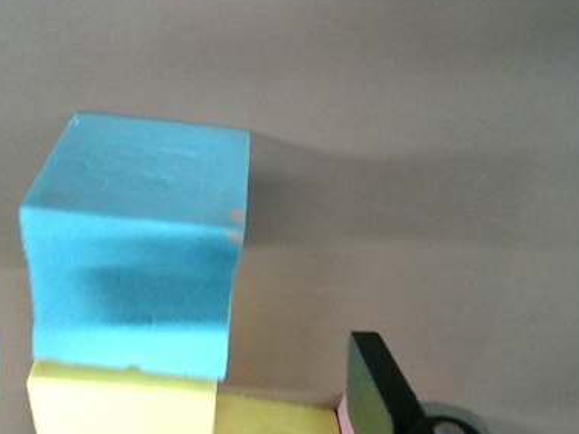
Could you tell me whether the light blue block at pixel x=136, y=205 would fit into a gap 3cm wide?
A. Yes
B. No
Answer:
B. No
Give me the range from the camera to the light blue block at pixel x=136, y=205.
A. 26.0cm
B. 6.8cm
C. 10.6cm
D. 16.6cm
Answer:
D. 16.6cm
